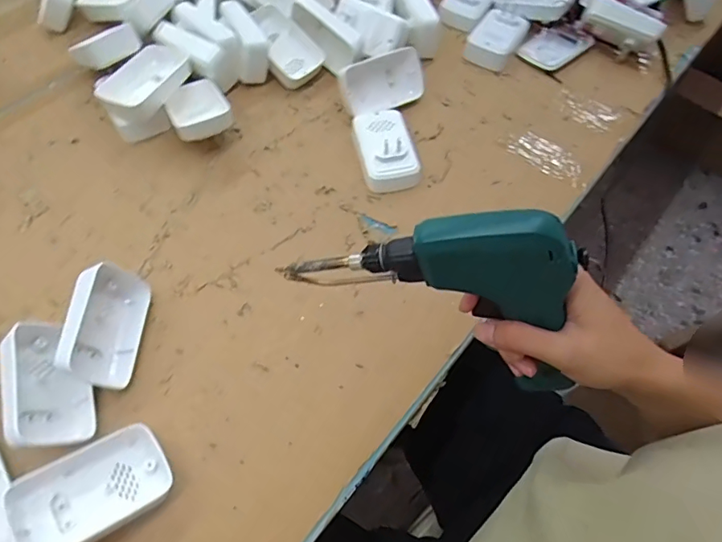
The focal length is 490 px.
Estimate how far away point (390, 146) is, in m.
0.507
